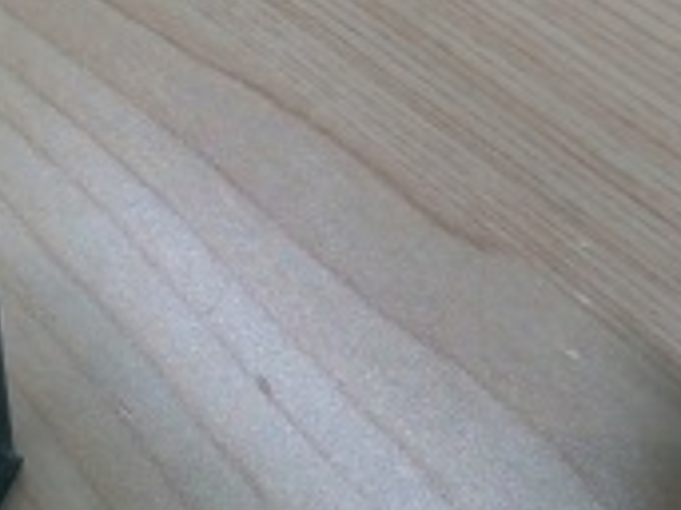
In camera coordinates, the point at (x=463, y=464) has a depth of 0.100 m.
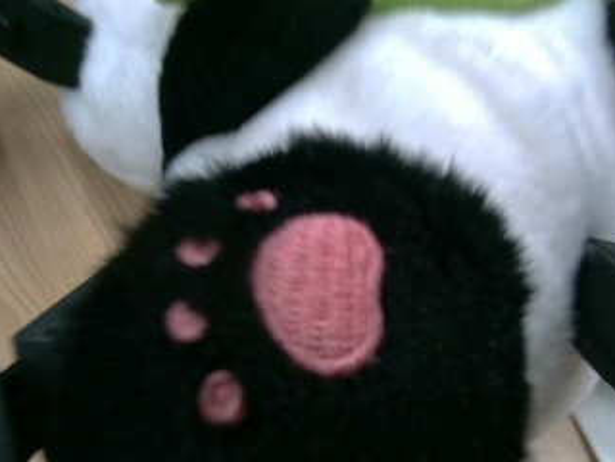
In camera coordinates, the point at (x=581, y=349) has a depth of 0.076 m.
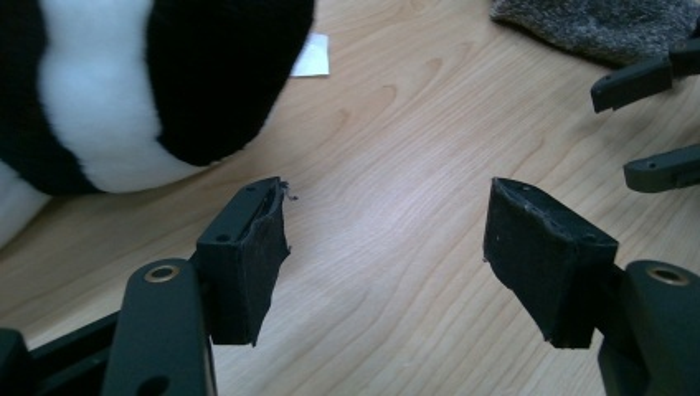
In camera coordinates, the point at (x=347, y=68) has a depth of 0.250 m.
